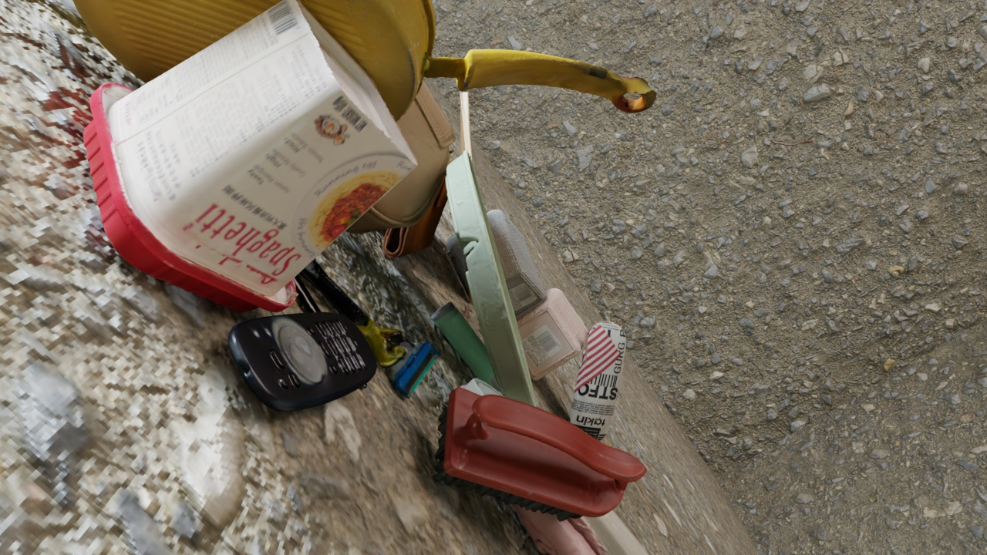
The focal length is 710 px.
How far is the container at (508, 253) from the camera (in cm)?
93.7
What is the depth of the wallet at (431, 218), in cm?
73.0
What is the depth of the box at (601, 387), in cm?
94.8
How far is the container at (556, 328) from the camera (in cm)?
95.5
